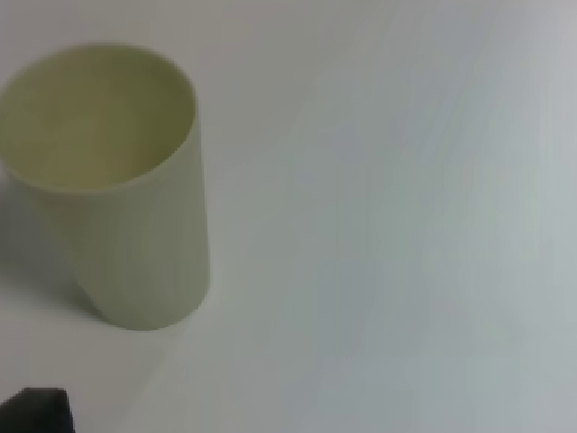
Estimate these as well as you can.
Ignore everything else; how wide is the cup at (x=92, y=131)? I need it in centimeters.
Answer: About 6.0 cm.
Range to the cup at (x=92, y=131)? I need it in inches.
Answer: About 13.9 in.
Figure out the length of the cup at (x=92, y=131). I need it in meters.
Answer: About 0.115 m.
